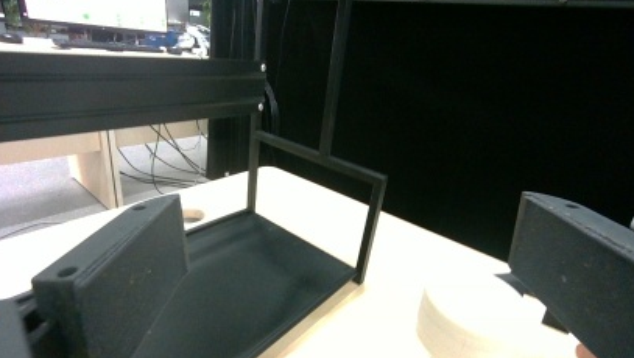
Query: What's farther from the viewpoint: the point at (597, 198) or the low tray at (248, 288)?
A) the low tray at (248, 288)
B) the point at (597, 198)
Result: B
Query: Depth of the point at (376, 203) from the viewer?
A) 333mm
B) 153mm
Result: A
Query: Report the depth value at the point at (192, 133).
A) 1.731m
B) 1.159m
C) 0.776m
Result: A
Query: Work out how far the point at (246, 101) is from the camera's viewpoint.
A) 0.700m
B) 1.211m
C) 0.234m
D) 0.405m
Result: D
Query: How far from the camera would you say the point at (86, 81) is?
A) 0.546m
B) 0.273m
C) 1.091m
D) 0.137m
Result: B
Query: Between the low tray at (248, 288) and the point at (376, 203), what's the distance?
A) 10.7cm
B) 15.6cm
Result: B
